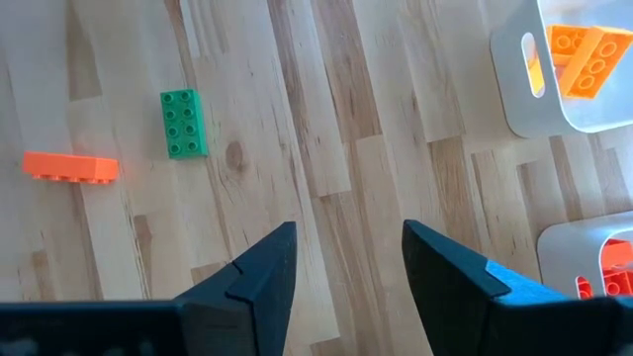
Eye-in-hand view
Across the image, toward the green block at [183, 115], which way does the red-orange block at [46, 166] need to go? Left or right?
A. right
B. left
A.
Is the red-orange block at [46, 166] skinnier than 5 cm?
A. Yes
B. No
A.
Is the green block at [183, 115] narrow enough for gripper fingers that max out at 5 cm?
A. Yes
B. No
A.
